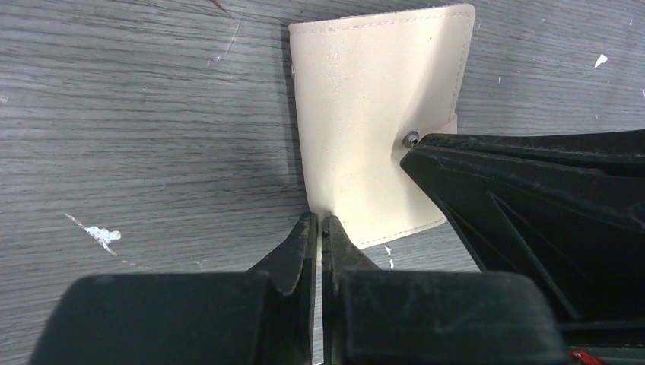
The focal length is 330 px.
From the surface at (251, 214) to the surface at (131, 139) it is 5 centimeters.
Comparing how far the surface at (305, 30) and the surface at (251, 214) are from the camera, the nearer is the surface at (305, 30).
Measured in 3D, the distance from the surface at (328, 93) to the surface at (261, 27) is 3 centimeters.
From the viewpoint of this photo, the surface at (96, 199) is 12 centimeters away.
The picture puts the surface at (352, 60) at a depth of 12 centimeters.
From the look of it, the surface at (261, 27) is 12 centimeters from the camera.
The straight-line distance between the surface at (305, 30) and the surface at (352, 60) is 2 centimeters.
Measured from the camera, the surface at (131, 139) is 12 centimeters away.
